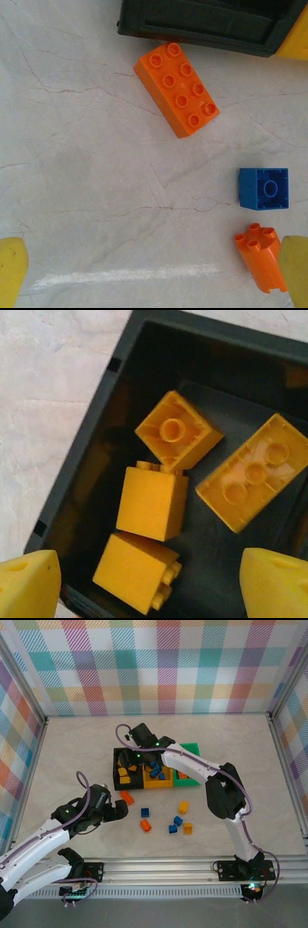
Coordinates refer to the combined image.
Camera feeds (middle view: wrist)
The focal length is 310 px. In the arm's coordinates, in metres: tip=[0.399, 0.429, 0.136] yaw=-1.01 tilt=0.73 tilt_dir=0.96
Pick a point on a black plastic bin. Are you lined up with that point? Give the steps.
Black plastic bin: at (78, 472)
Spot straight below the gripper: (206, 537)
Offset right in the picture ≈ -0.051 m
Offset up in the picture ≈ 0.036 m
Picture right, in the arm's axes = (cos(yaw), sin(yaw)) = (cos(-1.01), sin(-1.01)) = (0.532, -0.847)
Picture up, in the arm's axes = (-sin(yaw), cos(yaw)) = (0.847, 0.532)
Move = offset right * picture right + offset up * picture up = -0.051 * (0.532, -0.847) + 0.036 * (0.847, 0.532) = (0.003, 0.062) m
Target = tip + move = (0.399, 0.429) + (0.003, 0.062) = (0.402, 0.491) m
Distance to move = sqrt(0.003^2 + 0.062^2) = 0.062 m
Lined up (within 0.02 m)? 0.062 >= 0.02, so no
